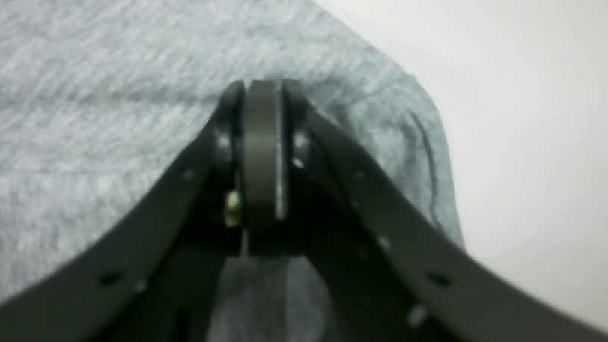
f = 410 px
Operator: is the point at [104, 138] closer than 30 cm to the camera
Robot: yep
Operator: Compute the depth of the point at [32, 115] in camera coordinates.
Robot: That's 12.4 cm.
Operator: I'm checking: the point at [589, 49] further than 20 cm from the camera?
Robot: nope
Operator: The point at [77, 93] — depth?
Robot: Roughly 12.5 cm.
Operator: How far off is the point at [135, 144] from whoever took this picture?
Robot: About 12.5 cm.
